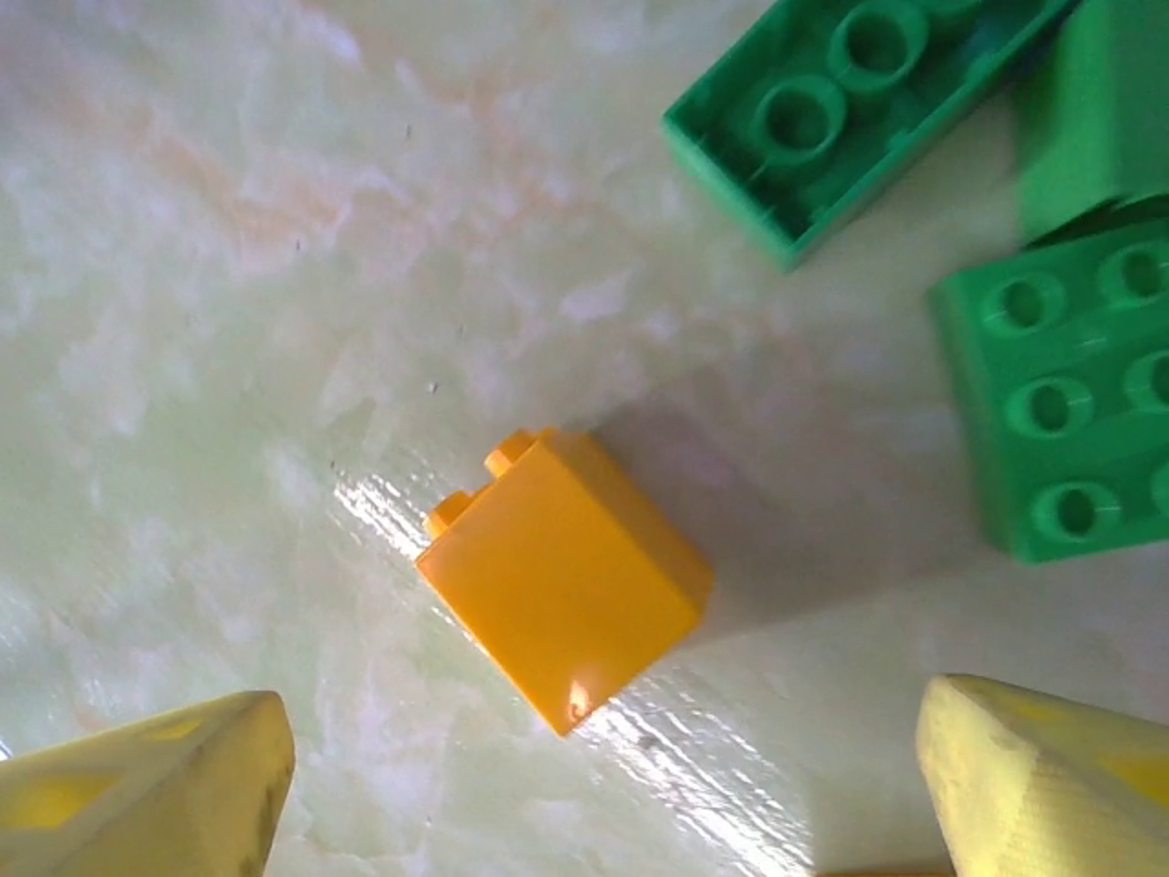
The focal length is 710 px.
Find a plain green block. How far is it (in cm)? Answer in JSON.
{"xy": [1053, 333], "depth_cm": 10.7}
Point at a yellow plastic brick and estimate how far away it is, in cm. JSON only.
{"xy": [558, 565], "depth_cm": 11.4}
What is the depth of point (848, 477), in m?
0.134
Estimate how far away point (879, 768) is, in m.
0.135
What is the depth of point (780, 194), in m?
0.116
